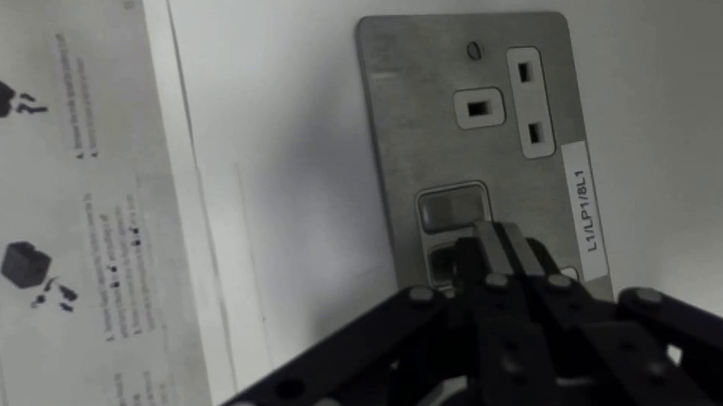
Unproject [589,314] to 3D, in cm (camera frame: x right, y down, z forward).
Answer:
(5.0, 2.4, 11.2)

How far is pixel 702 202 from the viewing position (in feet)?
0.702

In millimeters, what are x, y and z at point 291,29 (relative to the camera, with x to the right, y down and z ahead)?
(-21, -52, 158)

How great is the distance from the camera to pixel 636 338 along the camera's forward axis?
0.316 ft

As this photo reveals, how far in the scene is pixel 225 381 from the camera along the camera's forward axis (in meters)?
0.146

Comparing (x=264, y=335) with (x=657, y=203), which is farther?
(x=657, y=203)

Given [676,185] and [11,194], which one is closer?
[11,194]

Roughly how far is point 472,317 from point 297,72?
90 mm

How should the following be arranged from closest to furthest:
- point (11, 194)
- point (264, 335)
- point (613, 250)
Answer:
point (11, 194) → point (264, 335) → point (613, 250)

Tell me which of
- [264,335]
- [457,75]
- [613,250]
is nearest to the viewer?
[264,335]

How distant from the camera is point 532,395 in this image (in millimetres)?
80

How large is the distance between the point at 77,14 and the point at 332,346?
107mm

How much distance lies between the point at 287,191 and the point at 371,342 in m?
0.063

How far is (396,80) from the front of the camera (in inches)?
6.60

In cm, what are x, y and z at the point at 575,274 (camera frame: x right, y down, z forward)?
(7.8, 2.6, 18.8)

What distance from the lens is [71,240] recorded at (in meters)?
0.134

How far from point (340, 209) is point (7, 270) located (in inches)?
3.29

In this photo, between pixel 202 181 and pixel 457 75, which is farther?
pixel 457 75

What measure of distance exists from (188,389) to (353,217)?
65 millimetres

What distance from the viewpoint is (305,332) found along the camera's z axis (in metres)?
0.155

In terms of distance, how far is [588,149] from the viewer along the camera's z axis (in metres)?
0.194

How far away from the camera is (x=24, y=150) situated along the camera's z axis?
132 millimetres

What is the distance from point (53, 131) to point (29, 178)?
1.3cm
